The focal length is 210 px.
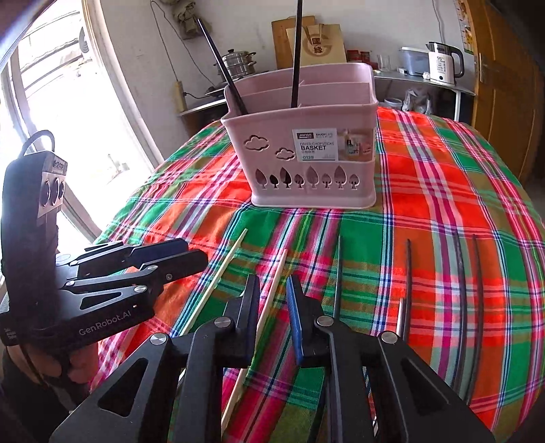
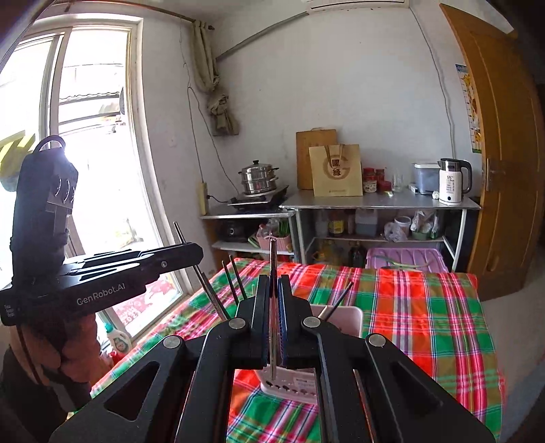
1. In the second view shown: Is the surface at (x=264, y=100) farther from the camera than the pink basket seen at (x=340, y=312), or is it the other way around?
the surface at (x=264, y=100)
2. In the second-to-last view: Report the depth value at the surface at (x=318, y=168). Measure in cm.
roughly 19.2 cm
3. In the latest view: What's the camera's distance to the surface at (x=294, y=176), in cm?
roughly 160.9 cm
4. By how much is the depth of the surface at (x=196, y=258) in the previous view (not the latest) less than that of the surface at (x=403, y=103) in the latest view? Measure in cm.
88.1 cm
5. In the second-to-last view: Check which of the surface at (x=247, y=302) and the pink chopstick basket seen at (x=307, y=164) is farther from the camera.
the pink chopstick basket seen at (x=307, y=164)
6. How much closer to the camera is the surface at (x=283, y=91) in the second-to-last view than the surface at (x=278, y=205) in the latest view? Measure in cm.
114.7 cm
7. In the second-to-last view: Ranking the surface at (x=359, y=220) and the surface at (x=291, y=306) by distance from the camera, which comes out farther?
the surface at (x=359, y=220)
